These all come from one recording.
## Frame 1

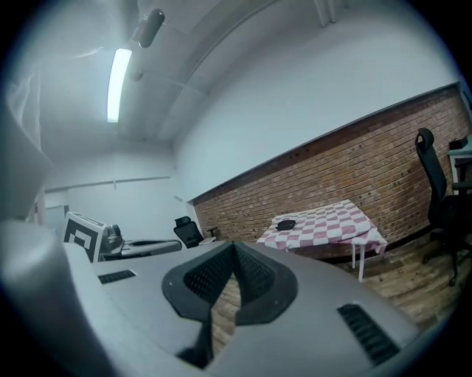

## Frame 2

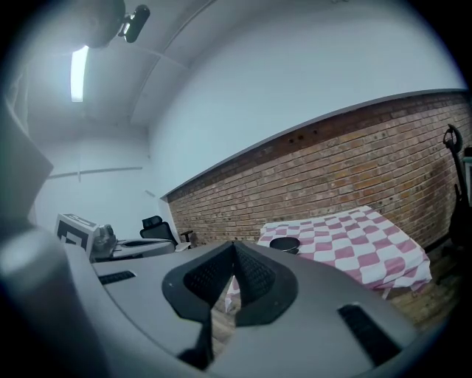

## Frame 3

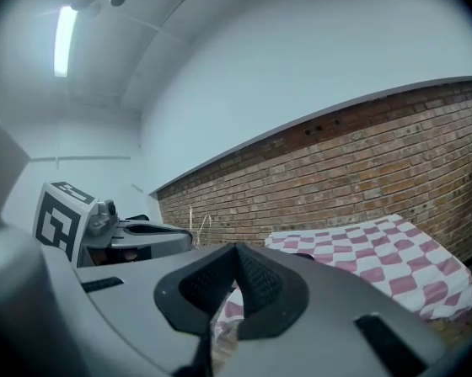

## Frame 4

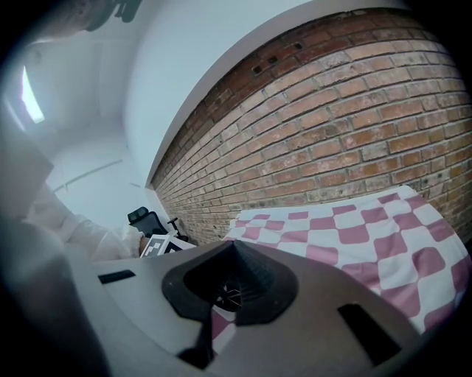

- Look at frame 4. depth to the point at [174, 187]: 3.9 feet
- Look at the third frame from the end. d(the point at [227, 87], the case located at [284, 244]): 4.4 feet
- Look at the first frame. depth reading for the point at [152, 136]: 7.4 feet
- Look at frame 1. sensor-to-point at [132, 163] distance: 6.4 feet
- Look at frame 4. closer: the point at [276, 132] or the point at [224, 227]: the point at [276, 132]
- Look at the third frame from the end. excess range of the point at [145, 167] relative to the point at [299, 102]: 4.5 feet
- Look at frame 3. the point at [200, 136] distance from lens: 3.4 feet
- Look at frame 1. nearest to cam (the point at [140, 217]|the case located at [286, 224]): the case located at [286, 224]
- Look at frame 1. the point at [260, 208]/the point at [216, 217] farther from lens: the point at [216, 217]
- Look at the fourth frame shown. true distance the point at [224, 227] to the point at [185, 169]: 1.9 feet
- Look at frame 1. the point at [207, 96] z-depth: 5.6 feet
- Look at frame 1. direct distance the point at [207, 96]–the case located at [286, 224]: 7.8 feet
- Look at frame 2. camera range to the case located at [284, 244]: 1.7 feet
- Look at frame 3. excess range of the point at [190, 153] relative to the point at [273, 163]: 1.0 feet
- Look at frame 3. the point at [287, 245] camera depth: 2.2 feet
